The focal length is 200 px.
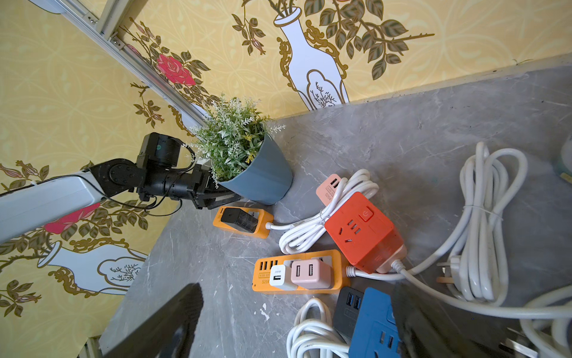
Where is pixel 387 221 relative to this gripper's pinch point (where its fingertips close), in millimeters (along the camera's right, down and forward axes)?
(100, -10, 116)

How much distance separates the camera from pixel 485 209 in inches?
9.21

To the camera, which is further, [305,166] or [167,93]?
[167,93]

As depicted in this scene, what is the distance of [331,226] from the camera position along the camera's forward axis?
0.243m

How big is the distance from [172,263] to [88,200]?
0.279 metres

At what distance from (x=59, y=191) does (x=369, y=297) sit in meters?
0.451

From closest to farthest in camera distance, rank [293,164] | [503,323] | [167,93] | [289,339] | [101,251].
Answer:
[503,323] → [289,339] → [293,164] → [101,251] → [167,93]

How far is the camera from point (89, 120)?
565 mm

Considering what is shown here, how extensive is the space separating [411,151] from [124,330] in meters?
0.766

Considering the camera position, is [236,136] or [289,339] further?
[236,136]

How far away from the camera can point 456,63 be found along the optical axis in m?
0.348

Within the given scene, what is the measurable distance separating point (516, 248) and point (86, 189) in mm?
584

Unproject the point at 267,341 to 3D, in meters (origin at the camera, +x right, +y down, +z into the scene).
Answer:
(-0.036, 0.230, 0.307)

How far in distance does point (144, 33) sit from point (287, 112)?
1.567ft

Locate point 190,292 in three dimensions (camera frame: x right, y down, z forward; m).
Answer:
(-0.045, 0.047, 0.089)

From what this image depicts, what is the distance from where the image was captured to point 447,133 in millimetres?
314

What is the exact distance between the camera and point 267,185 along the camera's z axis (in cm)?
38.8

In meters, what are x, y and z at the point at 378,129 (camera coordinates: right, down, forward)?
(0.170, -0.092, 0.391)

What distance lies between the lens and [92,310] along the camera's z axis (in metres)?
0.590

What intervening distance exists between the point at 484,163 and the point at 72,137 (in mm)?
884

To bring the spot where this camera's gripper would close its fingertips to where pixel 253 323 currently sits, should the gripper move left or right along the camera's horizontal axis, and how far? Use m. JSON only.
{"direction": "left", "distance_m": 0.062}

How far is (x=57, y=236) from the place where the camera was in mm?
533

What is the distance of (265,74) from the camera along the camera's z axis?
534 millimetres

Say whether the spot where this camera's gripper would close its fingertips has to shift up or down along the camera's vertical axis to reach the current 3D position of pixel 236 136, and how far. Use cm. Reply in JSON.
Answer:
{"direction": "up", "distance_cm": 12.2}

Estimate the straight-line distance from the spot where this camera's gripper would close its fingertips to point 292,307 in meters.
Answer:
0.254

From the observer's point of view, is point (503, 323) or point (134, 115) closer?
point (503, 323)

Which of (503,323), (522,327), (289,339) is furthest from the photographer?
(289,339)
